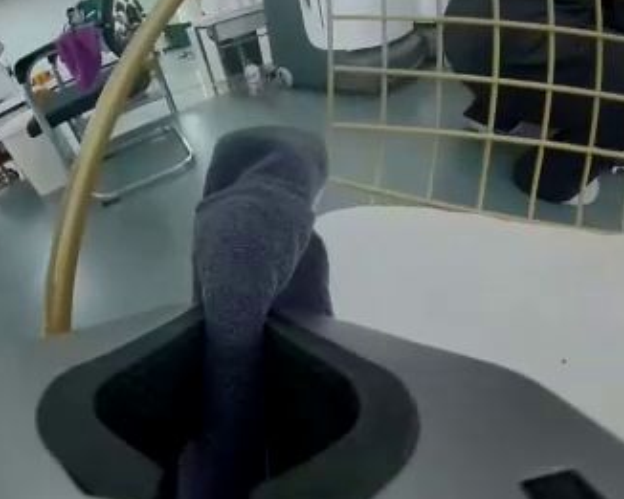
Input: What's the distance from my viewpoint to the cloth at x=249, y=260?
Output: 9.6 cm
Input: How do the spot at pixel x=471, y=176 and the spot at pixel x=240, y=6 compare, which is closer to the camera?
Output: the spot at pixel x=471, y=176
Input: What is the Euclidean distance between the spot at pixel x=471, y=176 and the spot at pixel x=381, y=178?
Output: 29.8 cm
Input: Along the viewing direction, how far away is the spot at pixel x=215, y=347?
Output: 9.5 cm
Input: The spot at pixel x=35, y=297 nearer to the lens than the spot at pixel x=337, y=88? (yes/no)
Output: yes
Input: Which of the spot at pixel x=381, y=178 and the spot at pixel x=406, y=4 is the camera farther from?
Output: the spot at pixel x=406, y=4
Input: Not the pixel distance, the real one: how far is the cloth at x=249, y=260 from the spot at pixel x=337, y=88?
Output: 147.1 cm
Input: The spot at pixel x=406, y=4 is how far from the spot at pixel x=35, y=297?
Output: 207.5 cm
